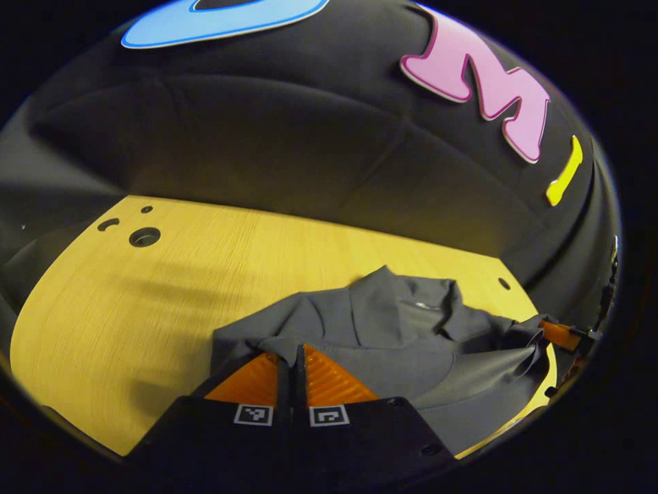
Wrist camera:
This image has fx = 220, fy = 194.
Measured in 3D, the distance from the dark grey collared shirt at <396, 330> to the yellow wooden table at <143, 309> is 30.6 cm.
The segment joining the spot at pixel <284, 374> and the spot at pixel <303, 88> has a length of 32.3 cm.
The distance of the spot at pixel <133, 133> from the spot at pixel <208, 97> is about 14.6 cm.
The dark grey collared shirt at <396, 330> appears at a camera distance of 25.2 cm.
